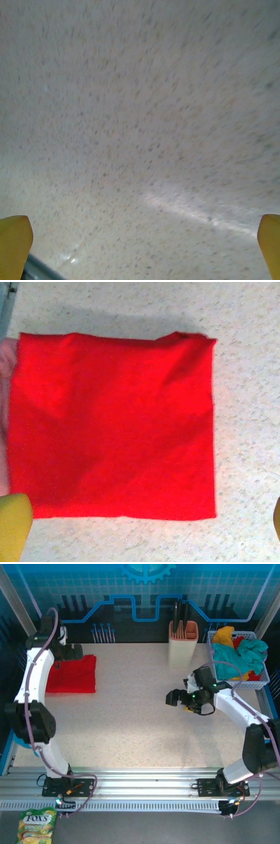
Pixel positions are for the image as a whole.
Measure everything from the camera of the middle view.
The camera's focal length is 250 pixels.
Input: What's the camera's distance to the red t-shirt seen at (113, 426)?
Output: About 26.8 centimeters
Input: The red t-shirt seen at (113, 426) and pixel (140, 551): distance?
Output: About 16.6 centimeters
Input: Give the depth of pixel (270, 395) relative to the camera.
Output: About 33.0 centimeters
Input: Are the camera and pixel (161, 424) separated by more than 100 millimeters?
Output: Yep
